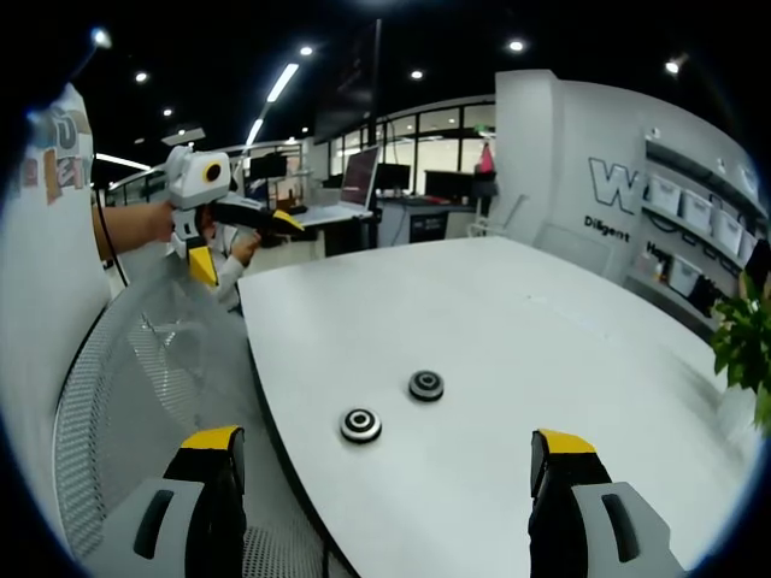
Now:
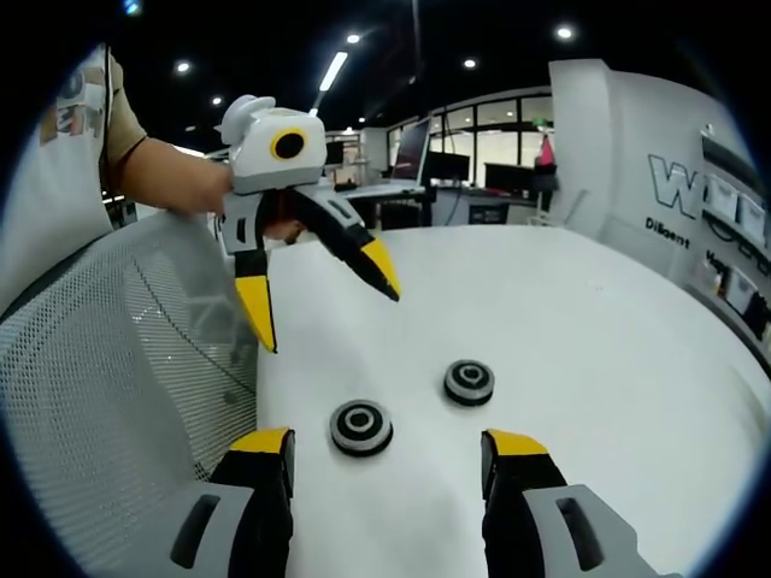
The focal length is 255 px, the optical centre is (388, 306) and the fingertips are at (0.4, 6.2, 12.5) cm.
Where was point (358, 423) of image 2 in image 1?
[358, 421]
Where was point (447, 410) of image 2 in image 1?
[413, 405]
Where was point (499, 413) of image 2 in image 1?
[449, 405]
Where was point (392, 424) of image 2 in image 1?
[381, 421]
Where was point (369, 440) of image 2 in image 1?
[366, 432]
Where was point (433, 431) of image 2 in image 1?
[407, 423]
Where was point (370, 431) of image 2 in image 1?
[367, 426]
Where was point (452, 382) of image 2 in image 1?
[415, 386]
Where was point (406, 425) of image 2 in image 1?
[388, 420]
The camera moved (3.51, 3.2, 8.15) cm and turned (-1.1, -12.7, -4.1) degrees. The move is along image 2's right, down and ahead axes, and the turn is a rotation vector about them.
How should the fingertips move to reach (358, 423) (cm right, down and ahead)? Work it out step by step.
In image 1: (358, 421)
Lens distortion: small
Corrected for the turn = (358, 421) rotated by (1.1, 12.7, 4.1) degrees = (407, 414)
Shift in x = 407 − 358 = 49 px
Pixels from centre = 407 − 388 = 19 px
Depth = (focal length × move right − pixels from centre × move ahead) / shift = (255 × 3.51 − 19 × 8.15) / 49 = (895.05 − 154.85) / 49 = 740.2 / 49 = 15.1 cm
Right of the camera ≈ -1.9 cm
Down from the camera ≈ 7.5 cm
Offset = (right, down, depth) − fingertips = (-1.9, 7.5, 15.1) − (0.4, 6.2, 12.5) = (-2.3, 1.3, 2.6) cm
Between the fingers? no
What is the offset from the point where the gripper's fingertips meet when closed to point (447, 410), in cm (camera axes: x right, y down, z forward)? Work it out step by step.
In image 1: (413, 405)
Lens distortion: too large to triangulate
Depth ≈ 18.9 cm
Right of the camera ≈ 4.7 cm
Down from the camera ≈ 8.3 cm
Offset = (right, down, depth) − fingertips = (4.7, 8.3, 18.9) − (0.4, 6.2, 12.5) = (4.3, 2.1, 6.4) cm
Between the fingers? no
